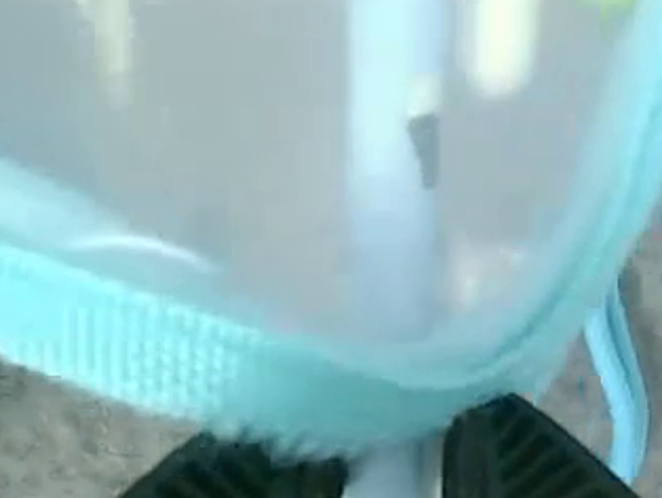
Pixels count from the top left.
Q: I'm wondering how far the point at (216, 64) is from the point at (342, 416).
A: 4.7 centimetres
B: 8.9 centimetres
C: 17.0 centimetres
A: B
Q: How much distance separates the camera from the point at (36, 427)?
A: 14.0 centimetres
B: 24.6 centimetres
A: B
Q: Which is further into the scene, the point at (216, 64) or the point at (342, 416)?
A: the point at (216, 64)
B: the point at (342, 416)
A: A
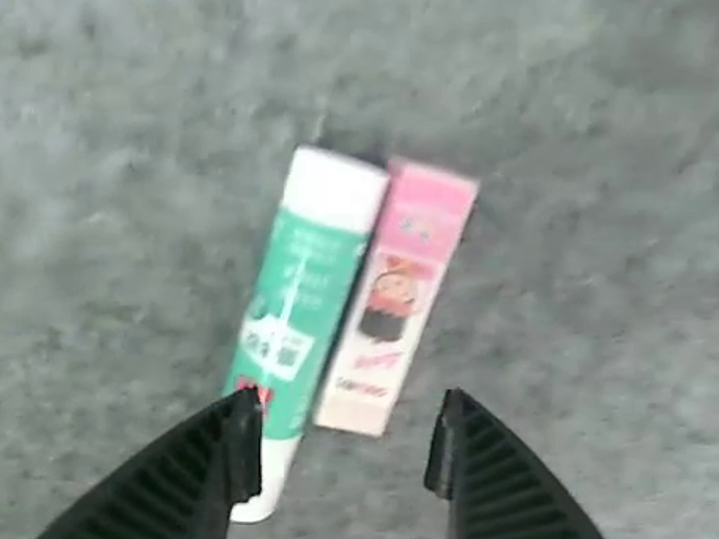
Q: I'm wondering how far the point at (133, 334) is from the point at (514, 290).
A: 1.6 centimetres
B: 8.9 centimetres
C: 2.9 centimetres
D: 5.0 centimetres
A: B
Q: How much distance separates the camera from the point at (256, 213)?
A: 15.6 centimetres
B: 7.2 centimetres
A: A
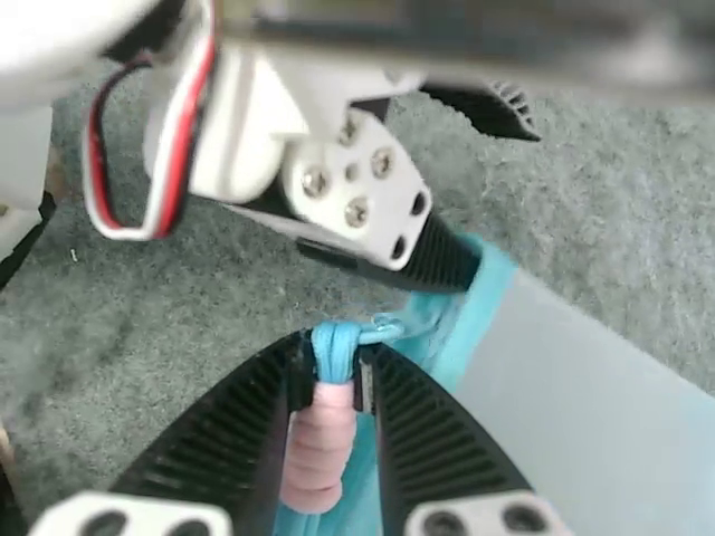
Q: I'm wondering how far the point at (141, 350) is from the point at (314, 426).
A: 10.8 centimetres
B: 6.5 centimetres
A: A
Q: How much distance separates the camera from the point at (415, 438)?
A: 19.5 centimetres
B: 78.3 centimetres
C: 39.1 centimetres
D: 9.7 centimetres
A: D
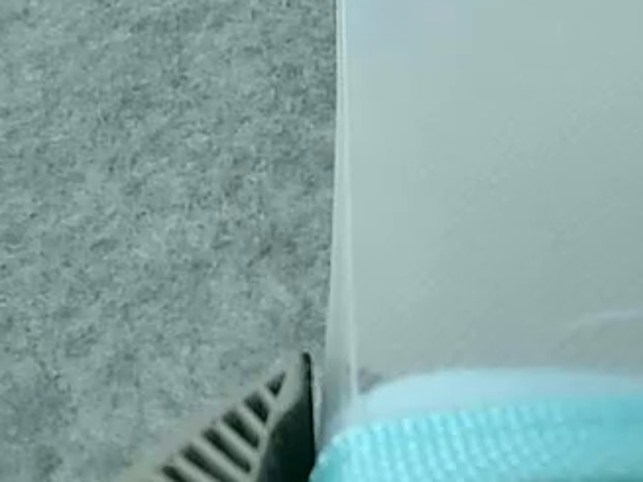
Q: I'm wondering how far the point at (177, 317) is from the point at (199, 305). Measure in cm.
A: 0.6 centimetres
Q: How much distance separates the camera from the point at (177, 317)?
A: 41.0 centimetres
B: 10.6 centimetres
C: 20.8 centimetres
D: 5.4 centimetres
A: C
